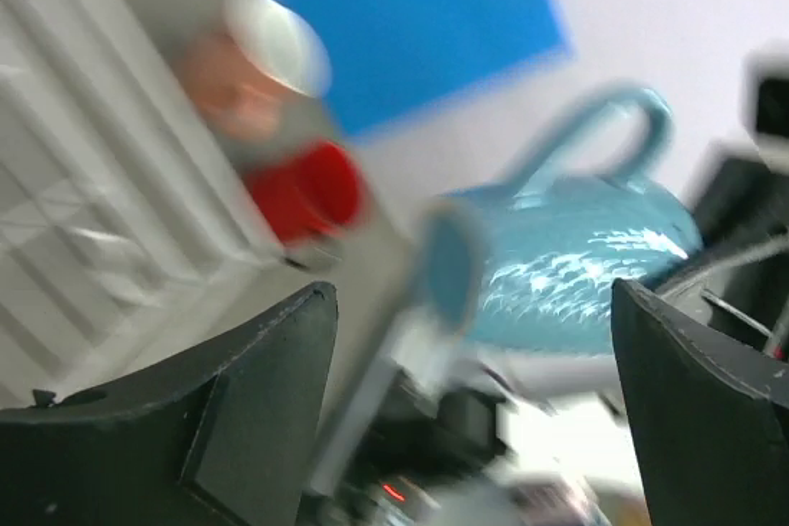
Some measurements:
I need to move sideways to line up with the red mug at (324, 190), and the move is 0.14 meters left.
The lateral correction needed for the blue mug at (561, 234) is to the right.
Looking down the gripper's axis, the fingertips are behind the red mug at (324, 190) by 0.28 meters.
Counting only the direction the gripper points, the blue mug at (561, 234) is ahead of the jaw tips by 0.03 meters.
